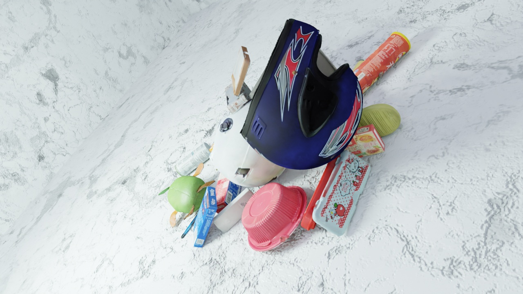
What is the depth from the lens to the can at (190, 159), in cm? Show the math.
Edge pixels: (177, 172), (210, 146)
True span across the line of sight ≈ 15.6 cm
Span in the image = √((210 - 177)² + (172 - 146)²) = 42 px
Focal length ≈ 370 px
Depth = focal length · true span / span in the image = 370 · 15.6 / 42 = 137.4 cm
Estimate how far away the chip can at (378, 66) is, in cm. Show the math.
Edge pixels: (358, 80), (406, 36)
True span across the line of sight ≈ 19.0 cm
Span in the image = √((406 - 358)² + (80 - 36)²) = 65 px
Depth = focal length · true span / span in the image = 370 · 19.0 / 65 = 108.2 cm
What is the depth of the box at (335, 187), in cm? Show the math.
Edge pixels: (346, 149), (311, 229)
True span across the line of sight ≈ 19.9 cm
Span in the image = √((346 - 311)² + (229 - 149)²) = 87 px
Depth = focal length · true span / span in the image = 370 · 19.9 / 87 = 84.6 cm
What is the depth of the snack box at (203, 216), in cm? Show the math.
Edge pixels: (214, 188), (193, 246)
True span across the line of sight ≈ 17.3 cm
Span in the image = √((214 - 193)² + (246 - 188)²) = 62 px
Depth = focal length · true span / span in the image = 370 · 17.3 / 62 = 103.2 cm
